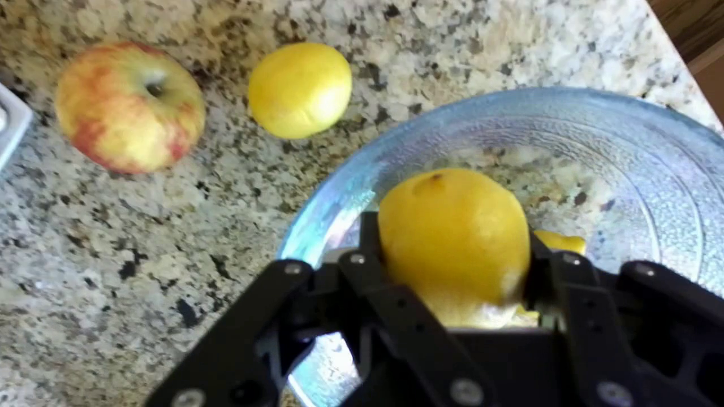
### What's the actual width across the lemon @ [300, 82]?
6.4 cm

